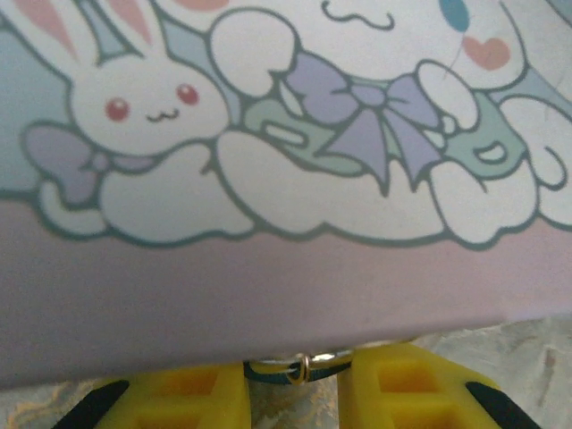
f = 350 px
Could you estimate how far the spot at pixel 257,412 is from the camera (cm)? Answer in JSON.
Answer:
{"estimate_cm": 10.1}
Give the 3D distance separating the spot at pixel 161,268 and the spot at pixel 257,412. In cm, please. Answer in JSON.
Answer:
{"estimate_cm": 7.6}
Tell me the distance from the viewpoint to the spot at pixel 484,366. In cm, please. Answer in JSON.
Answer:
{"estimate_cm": 13.1}
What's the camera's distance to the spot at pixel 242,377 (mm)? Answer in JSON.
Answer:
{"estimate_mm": 67}
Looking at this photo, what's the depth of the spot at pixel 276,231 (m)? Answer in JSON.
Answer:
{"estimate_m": 0.051}
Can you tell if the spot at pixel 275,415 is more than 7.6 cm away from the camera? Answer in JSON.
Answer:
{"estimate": true}
